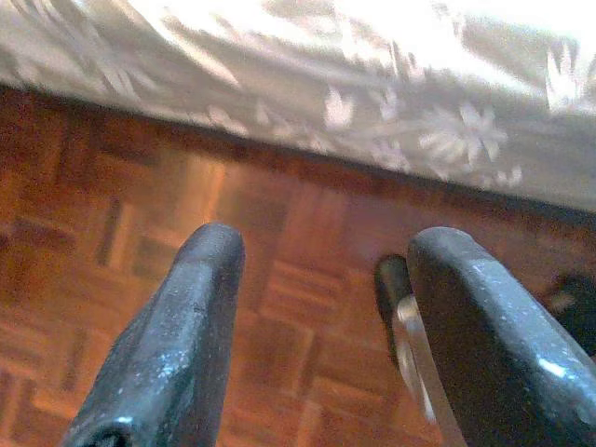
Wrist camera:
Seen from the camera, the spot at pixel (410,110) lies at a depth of 12.6 inches.
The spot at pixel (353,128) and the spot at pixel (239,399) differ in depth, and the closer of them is the spot at pixel (353,128).
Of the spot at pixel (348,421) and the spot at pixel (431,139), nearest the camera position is the spot at pixel (431,139).
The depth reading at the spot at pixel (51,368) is 28.6 inches.
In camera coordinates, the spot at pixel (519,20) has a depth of 10.1 inches.
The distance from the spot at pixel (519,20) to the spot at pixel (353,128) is 6.2 inches.
